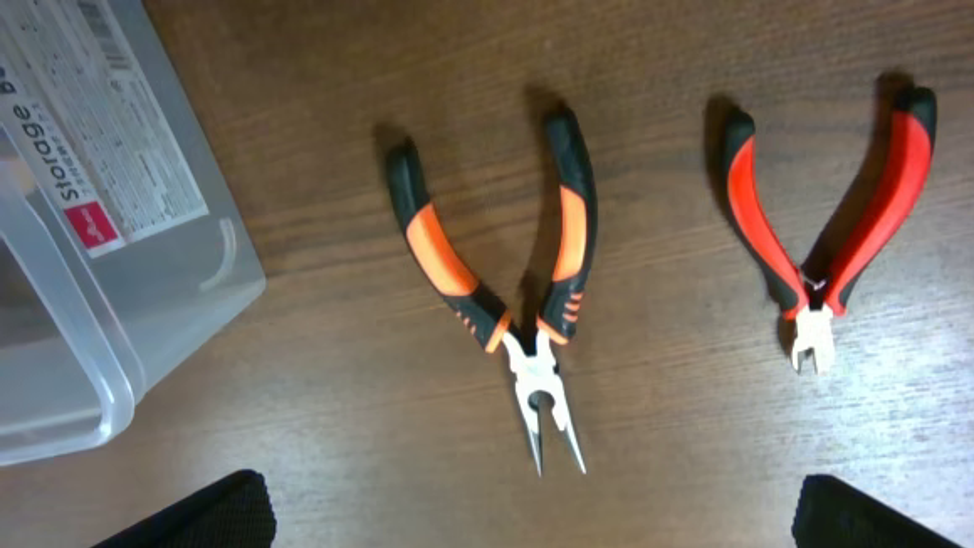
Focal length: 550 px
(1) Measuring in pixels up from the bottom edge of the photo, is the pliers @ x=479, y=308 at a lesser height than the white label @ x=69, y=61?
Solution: yes
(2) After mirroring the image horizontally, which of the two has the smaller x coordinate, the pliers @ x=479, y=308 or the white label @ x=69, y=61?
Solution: the pliers
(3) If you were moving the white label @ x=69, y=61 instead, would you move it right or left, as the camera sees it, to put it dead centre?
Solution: right
